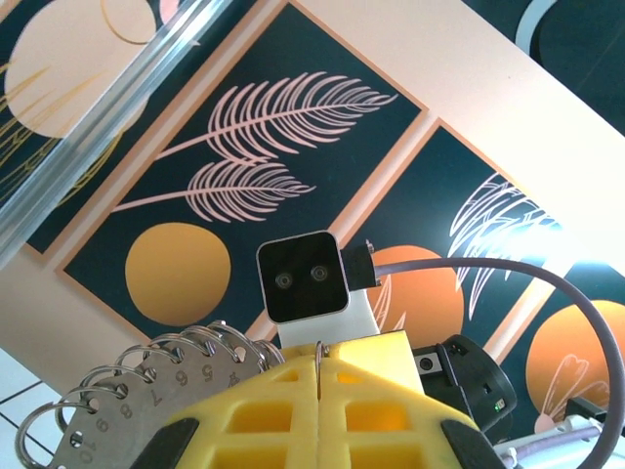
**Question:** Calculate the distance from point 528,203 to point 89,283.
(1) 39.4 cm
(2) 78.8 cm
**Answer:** (2) 78.8 cm

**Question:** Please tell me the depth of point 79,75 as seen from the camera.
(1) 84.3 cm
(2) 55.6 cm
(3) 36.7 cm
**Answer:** (2) 55.6 cm

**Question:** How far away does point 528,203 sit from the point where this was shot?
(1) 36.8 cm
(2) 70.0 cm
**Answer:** (2) 70.0 cm

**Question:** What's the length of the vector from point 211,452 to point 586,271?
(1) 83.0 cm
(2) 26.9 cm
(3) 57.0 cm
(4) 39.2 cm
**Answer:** (1) 83.0 cm

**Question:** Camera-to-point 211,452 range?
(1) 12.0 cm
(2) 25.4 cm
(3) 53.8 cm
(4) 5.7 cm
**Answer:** (4) 5.7 cm

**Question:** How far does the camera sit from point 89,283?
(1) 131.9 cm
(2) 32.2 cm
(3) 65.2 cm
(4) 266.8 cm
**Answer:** (3) 65.2 cm

